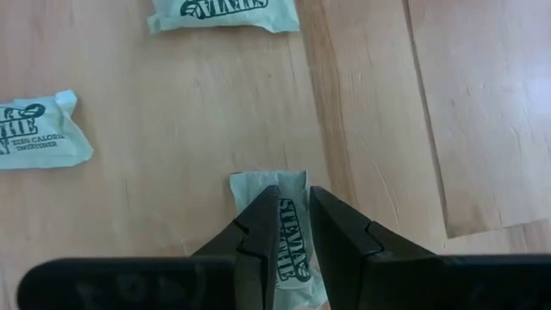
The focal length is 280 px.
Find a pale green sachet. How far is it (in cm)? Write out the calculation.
Position in the image: (270, 14)
Edge pixels: (150, 16), (297, 16)
Size in the image = 297 - 150 = 147 px
Physical size ≈ 5.4 cm
Depth = focal length × physical size / size in the image = 280 × 5.4 / 147 = 10.3 cm
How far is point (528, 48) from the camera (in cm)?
11.5
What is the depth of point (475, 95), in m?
0.114
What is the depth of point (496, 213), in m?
0.114
